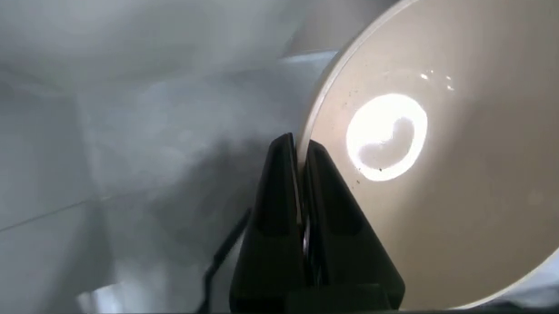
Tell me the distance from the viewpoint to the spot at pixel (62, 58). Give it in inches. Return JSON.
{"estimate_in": 15.1}
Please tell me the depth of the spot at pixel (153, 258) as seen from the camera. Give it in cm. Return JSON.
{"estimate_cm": 68.2}
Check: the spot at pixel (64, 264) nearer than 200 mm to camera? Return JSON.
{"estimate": false}
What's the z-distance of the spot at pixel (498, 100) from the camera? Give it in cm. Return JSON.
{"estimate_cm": 15.2}
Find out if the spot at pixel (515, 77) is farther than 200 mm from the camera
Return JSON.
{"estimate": false}
